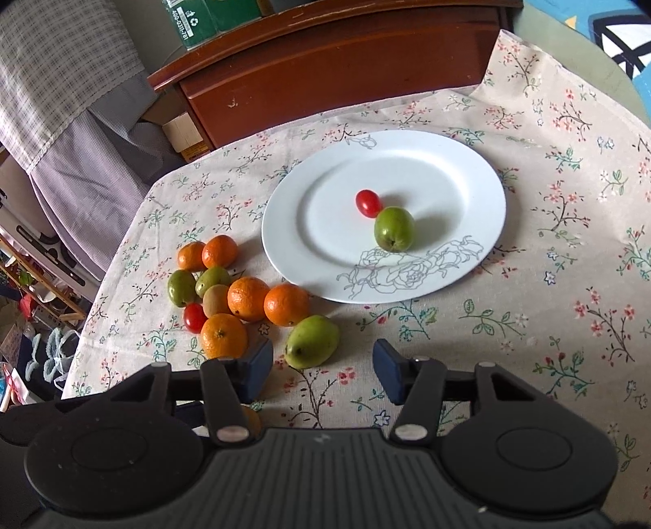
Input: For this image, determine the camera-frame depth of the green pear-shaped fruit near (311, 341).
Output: 17.1 cm
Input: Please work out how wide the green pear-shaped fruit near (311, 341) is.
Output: 3.7 cm
